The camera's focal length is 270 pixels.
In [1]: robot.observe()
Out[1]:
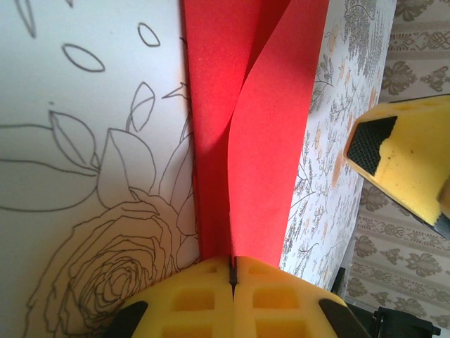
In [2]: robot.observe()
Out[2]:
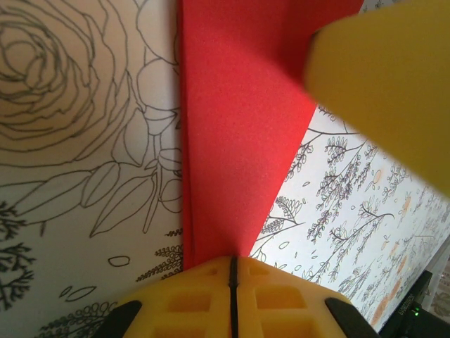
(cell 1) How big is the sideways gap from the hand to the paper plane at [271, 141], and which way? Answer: right 1.5 cm
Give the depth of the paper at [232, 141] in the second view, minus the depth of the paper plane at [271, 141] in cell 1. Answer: -3.4 cm
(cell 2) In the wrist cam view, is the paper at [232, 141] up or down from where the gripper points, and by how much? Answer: up 4.6 cm
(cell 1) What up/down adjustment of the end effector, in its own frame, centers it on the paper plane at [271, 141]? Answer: up 3.4 cm
